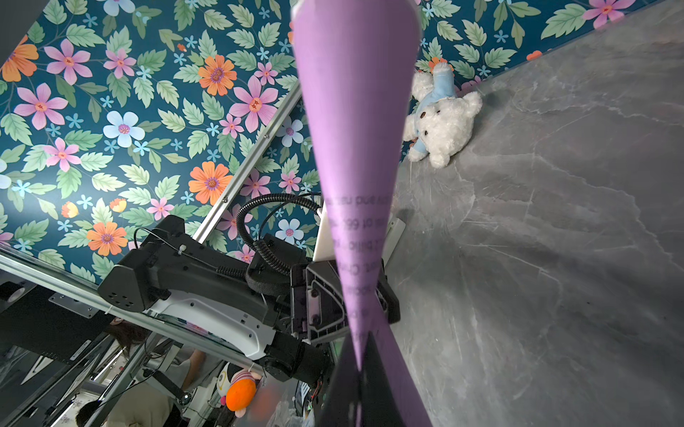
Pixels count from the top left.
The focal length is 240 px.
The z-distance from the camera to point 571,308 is 9.0 in.
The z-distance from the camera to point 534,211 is 12.3 in.
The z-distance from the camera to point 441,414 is 10.8 in.
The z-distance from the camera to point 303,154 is 30.0 in.
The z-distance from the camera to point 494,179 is 15.8 in.
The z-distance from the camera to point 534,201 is 12.6 in.
